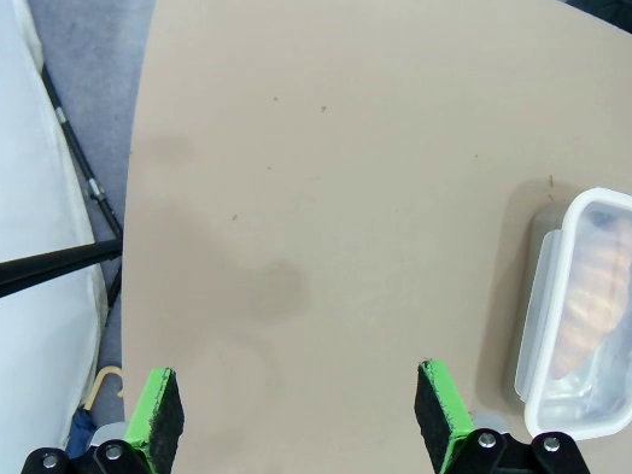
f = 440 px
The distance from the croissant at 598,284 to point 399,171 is 7.6 in.
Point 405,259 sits 12.2 in from the camera.
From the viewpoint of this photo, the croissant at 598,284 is 12.2 in away.
